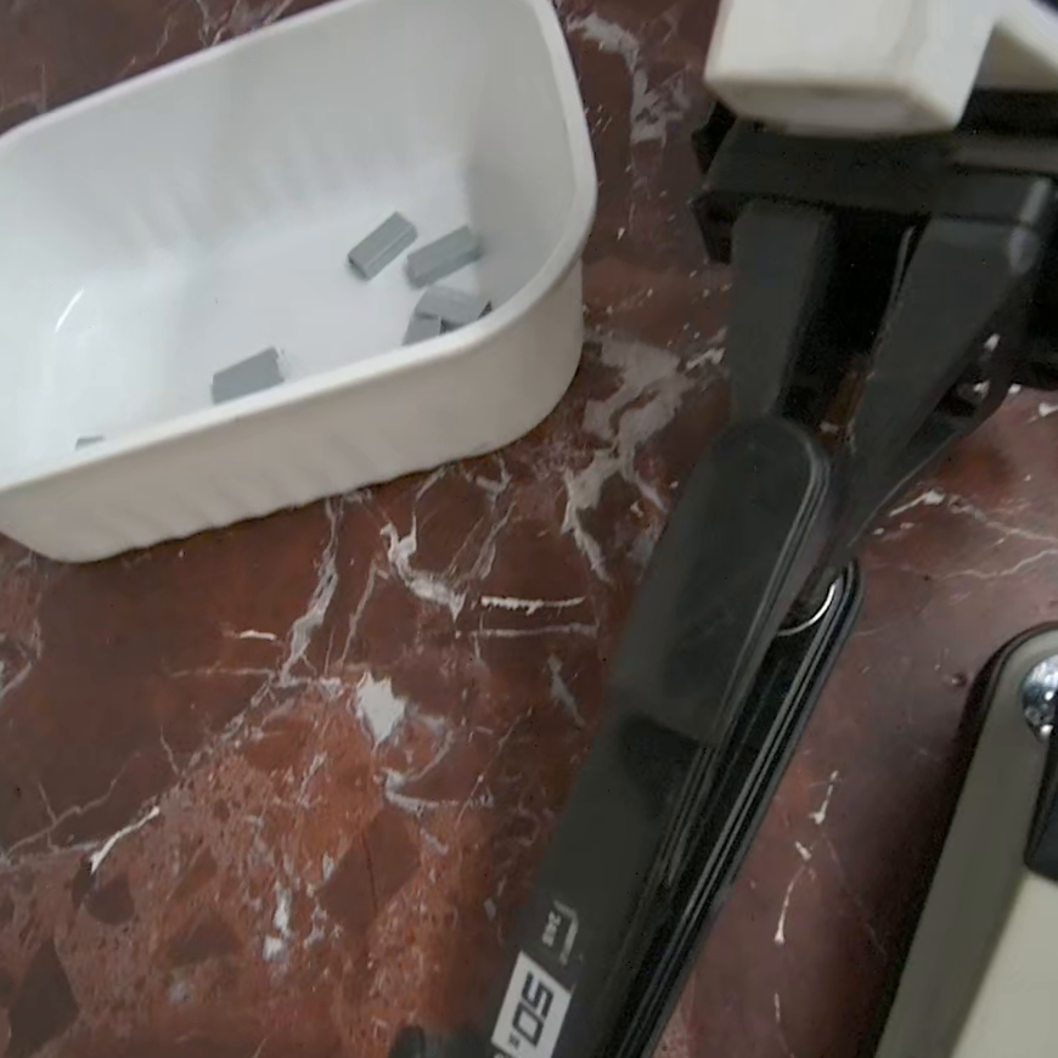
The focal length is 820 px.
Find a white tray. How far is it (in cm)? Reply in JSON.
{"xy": [134, 247], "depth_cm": 35.8}
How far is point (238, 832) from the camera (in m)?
0.251
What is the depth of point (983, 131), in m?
0.168
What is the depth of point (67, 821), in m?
0.268
